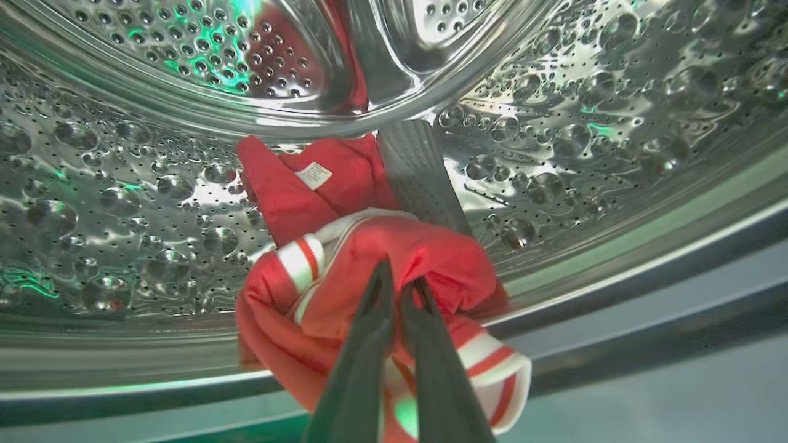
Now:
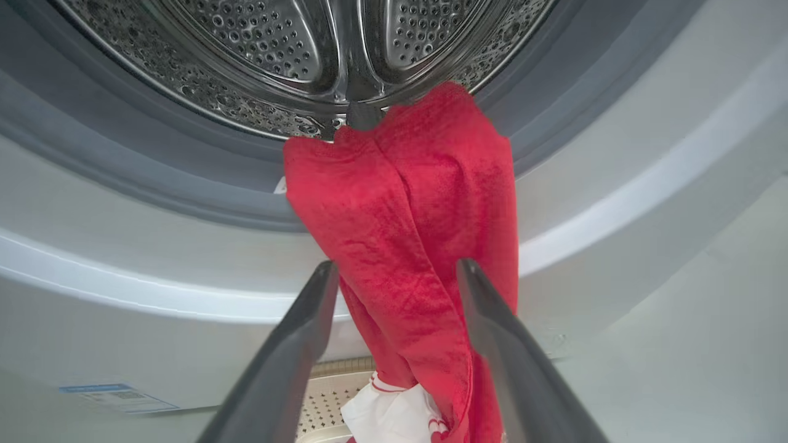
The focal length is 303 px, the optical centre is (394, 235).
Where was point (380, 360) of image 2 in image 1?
out of view
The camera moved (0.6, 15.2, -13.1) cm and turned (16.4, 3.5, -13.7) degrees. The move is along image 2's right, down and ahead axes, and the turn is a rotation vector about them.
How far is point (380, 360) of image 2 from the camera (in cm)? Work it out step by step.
Match in image 1: out of view, so can't triangulate
Depth by eye ≈ 22.7 cm
